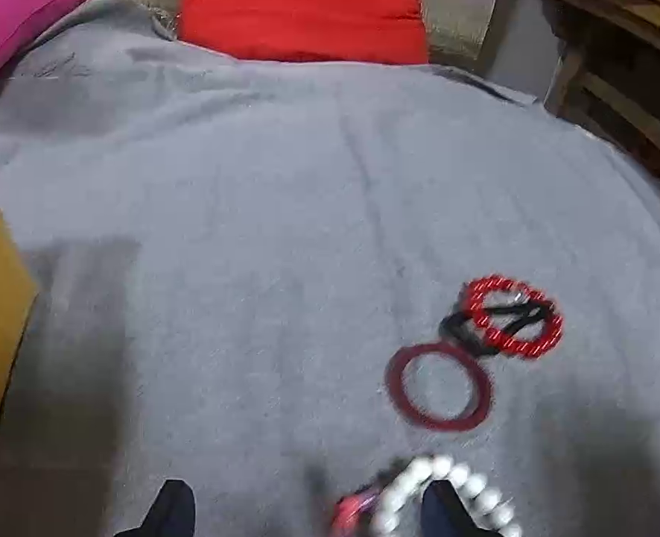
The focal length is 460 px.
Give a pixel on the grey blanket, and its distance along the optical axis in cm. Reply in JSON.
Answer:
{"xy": [230, 233], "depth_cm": 27.5}

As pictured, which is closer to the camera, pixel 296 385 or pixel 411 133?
pixel 296 385

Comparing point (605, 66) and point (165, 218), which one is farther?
point (605, 66)

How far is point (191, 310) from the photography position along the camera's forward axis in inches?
8.97

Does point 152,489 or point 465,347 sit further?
point 465,347

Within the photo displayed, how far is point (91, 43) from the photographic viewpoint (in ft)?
1.42

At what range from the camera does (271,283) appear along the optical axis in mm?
247

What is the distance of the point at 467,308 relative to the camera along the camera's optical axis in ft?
0.78

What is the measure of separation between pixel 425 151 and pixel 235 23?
421mm

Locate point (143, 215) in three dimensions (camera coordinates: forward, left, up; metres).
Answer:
(0.283, 0.121, 0.039)

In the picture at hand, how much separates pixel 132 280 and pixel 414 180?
0.22 metres

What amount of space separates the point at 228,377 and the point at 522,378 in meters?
0.15

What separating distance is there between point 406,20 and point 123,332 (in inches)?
27.43

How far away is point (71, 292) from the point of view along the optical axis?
0.748ft

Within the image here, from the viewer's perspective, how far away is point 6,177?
32.9 cm

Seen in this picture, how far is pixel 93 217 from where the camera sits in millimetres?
280

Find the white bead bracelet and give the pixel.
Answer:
(405,532)

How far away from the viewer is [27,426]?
171 millimetres

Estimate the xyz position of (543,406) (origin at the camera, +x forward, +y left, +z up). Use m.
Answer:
(0.211, -0.112, -0.066)
